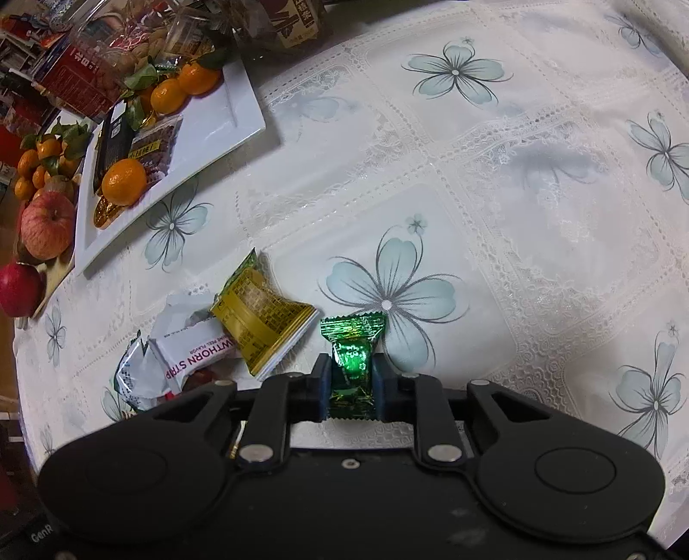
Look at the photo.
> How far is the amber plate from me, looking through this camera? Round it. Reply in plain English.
This image doesn't seem to have an amber plate in it.
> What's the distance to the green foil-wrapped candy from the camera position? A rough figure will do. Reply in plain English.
From where the picture was taken, the green foil-wrapped candy is about 149 mm away.
